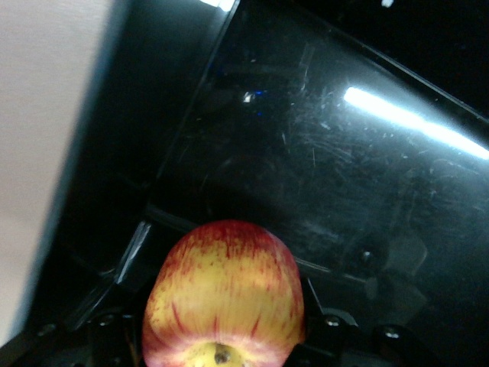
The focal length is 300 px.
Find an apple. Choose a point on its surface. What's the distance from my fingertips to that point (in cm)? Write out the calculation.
Where the fingertips would meet: at (228, 298), depth ≈ 16.4 cm
Apple: at (225, 306), depth ≈ 10.3 cm
Ahead = object depth - fingertip depth = 10.3 - 16.4 = -6.1 cm
Right of the fingertips ≈ 0.3 cm
Down from the fingertips ≈ -2.1 cm
Straight-line distance = sqrt(ahead^2 + right^2 + down^2) = sqrt((-6.1)^2 + 0.3^2 + (-2.1)^2) = 6.5 cm
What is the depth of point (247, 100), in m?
0.170
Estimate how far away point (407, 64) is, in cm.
15.9
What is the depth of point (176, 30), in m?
0.160
